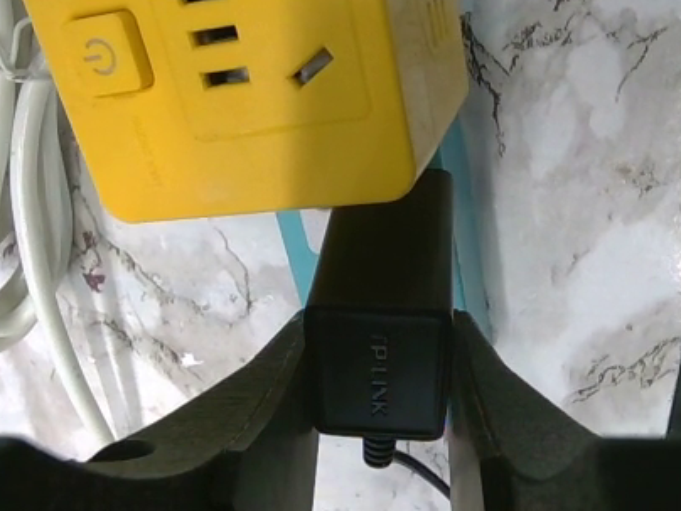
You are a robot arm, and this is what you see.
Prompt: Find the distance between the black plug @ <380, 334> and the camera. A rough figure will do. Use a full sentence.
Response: The depth of the black plug @ <380, 334> is 12 cm.

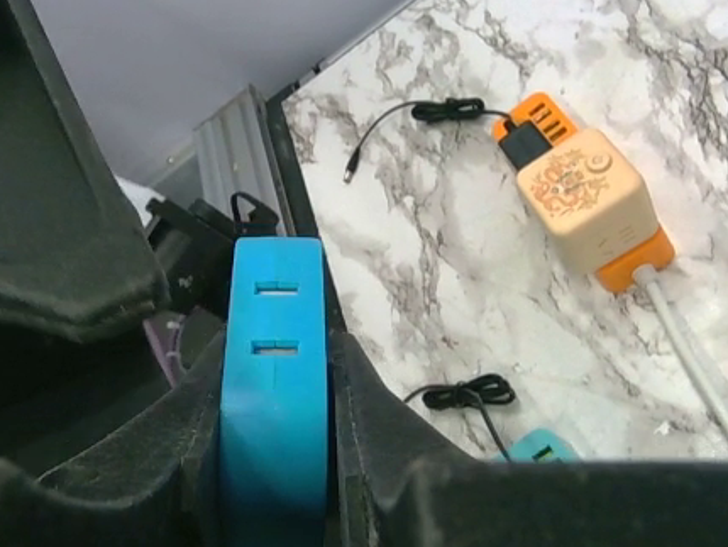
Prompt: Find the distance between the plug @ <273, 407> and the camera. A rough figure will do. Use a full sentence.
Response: The depth of the plug @ <273, 407> is 10 cm.

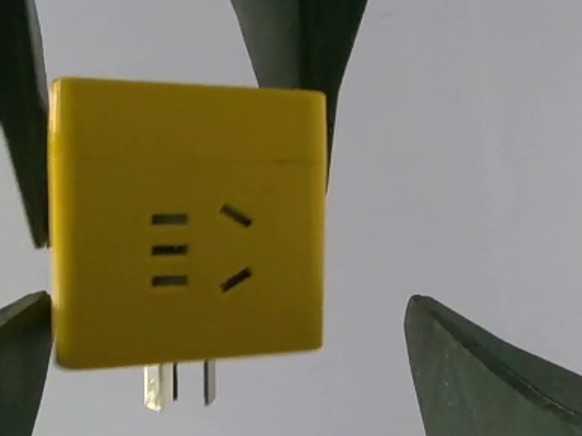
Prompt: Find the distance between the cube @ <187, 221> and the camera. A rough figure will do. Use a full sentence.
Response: The depth of the cube @ <187, 221> is 11 cm.

